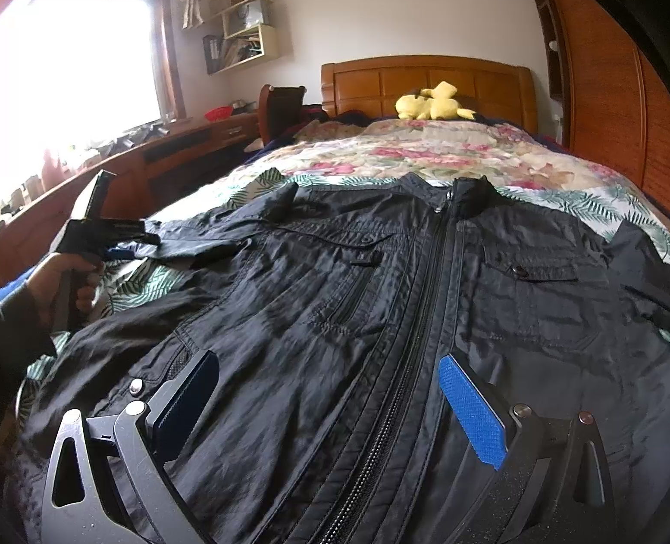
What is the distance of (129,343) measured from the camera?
0.533 ft

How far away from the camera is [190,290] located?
0.248m

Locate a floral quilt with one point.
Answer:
[422,150]

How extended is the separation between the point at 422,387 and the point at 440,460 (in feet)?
0.164

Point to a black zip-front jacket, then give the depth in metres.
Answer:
(379, 318), 0.205 metres

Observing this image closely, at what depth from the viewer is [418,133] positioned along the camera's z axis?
1.135 m

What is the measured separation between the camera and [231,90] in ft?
5.749

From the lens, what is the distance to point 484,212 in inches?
12.96

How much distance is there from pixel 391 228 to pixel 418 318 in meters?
0.148

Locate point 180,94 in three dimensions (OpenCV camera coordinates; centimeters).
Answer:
(-108.1, -127.2, 132.8)

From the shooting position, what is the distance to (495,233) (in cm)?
28.4

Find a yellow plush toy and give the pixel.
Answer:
(431, 104)

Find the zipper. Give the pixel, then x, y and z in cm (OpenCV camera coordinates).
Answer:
(408, 360), at (5.0, 5.9, 16.6)

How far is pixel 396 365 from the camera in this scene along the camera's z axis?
6.41 inches

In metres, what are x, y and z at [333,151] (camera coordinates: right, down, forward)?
(-0.002, -0.451, 0.922)

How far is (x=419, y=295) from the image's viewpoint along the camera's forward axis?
221mm

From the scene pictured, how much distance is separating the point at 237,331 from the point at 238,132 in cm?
170.4

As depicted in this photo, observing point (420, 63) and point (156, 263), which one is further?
point (420, 63)

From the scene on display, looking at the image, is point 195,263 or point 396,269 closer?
point 396,269

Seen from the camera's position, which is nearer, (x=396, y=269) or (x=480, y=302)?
(x=480, y=302)

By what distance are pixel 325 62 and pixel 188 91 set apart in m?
1.026

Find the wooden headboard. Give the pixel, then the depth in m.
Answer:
[427,83], 1.293 m

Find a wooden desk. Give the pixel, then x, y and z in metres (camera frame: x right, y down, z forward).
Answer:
[172,150], at (-0.833, -0.635, 1.082)
